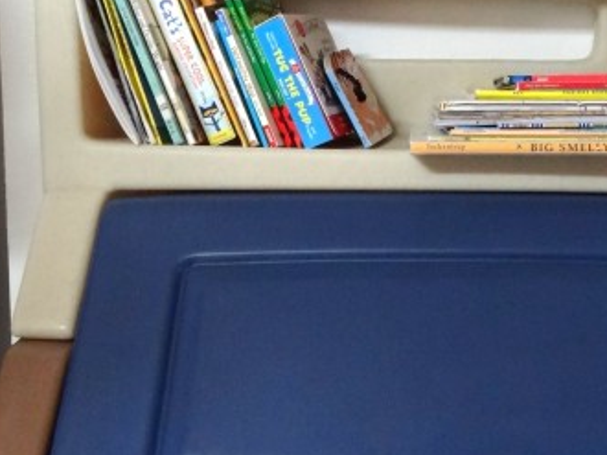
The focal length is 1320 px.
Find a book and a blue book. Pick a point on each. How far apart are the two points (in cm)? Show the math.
Book: pixel (576, 146), depth: about 109.8 cm
Blue book: pixel (304, 76), depth: about 117.9 cm
Difference across the image: about 24.5 cm
Depth difference = 117.9 - 109.8 = 8.1 cm
Straight-line distance = sqrt(difference across the image^2 + depth difference^2) = sqrt(24.5^2 + 8.1^2) = 25.8 cm
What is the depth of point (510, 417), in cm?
101.1
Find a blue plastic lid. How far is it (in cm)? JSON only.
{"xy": [420, 413], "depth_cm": 101.0}
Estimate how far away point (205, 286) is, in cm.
107.6
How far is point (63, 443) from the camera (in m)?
0.997
